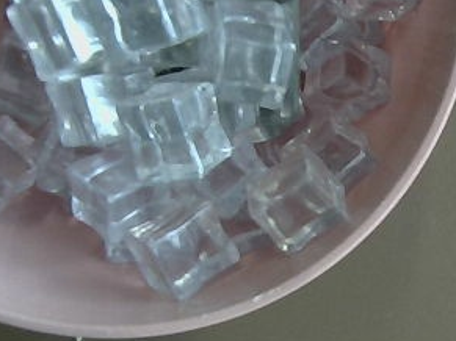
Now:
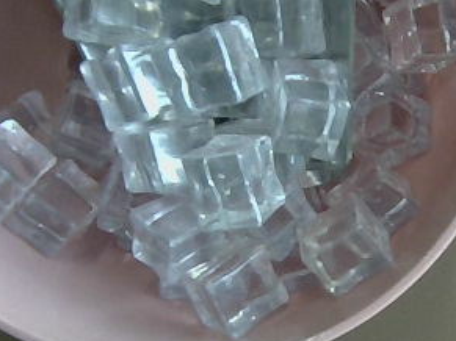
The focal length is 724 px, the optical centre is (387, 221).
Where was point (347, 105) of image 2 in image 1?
[292, 48]
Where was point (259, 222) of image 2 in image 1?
[200, 174]
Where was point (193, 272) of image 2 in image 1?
[136, 231]
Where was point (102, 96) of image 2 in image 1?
[32, 43]
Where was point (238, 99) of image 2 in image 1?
[174, 41]
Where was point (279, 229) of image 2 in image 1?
[229, 185]
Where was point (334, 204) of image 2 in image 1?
[285, 157]
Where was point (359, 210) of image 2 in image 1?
[310, 161]
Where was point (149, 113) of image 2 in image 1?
[79, 58]
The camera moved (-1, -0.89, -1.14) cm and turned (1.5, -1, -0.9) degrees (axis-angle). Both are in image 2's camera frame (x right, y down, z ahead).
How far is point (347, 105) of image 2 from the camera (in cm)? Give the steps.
Same point in image 1: (292, 48)
Lens distortion: small
With the camera's turn undone = (292, 48) rotated by (-1.5, 1, 0.9) degrees = (308, 67)
Parallax in x = 308 − 347 = -39 px
Pixels from centre = 308 − 387 = -79 px
Depth = (focal length × move right − pixels from centre × move ahead) / parallax = (724 × (-1) − (-79) × (-1.14)) / (-39) = (-724 − 90.06) / (-39) = -814.06 / (-39) = 20.9 cm
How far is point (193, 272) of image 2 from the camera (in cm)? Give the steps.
Same point in image 1: (136, 231)
Lens distortion: small
With the camera's turn undone = (136, 231) rotated by (-1.5, 1, 0.9) degrees = (150, 246)
Parallax in x = 150 − 193 = -43 px
Pixels from centre = 150 − 387 = -237 px
Depth = (focal length × move right − pixels from centre × move ahead) / parallax = (724 × (-1) − (-237) × (-1.14)) / (-43) = (-724 − 270.18) / (-43) = -994.18 / (-43) = 23.1 cm
